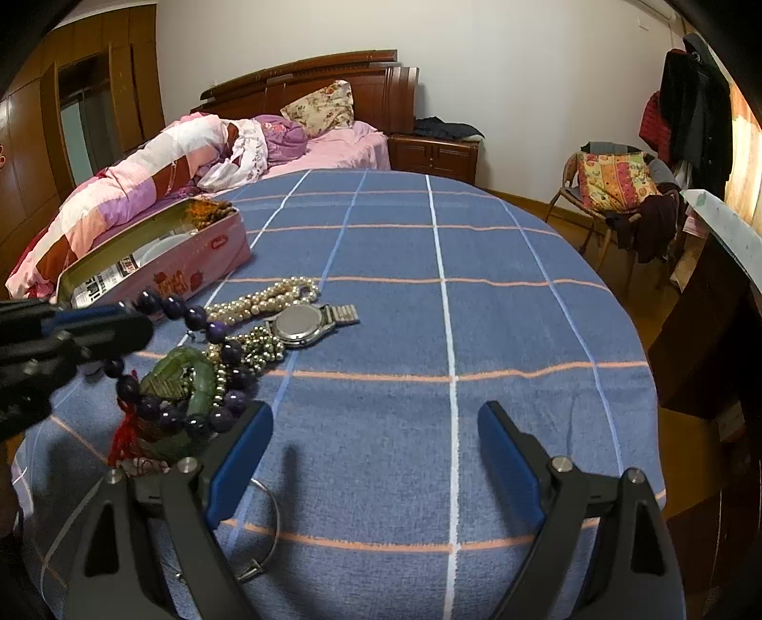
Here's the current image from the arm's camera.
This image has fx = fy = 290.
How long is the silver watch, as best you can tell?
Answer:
roughly 1.9 in
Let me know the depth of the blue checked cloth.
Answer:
roughly 3.8 in
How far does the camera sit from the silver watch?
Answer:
roughly 7.1 in
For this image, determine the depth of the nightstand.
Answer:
roughly 58.8 in
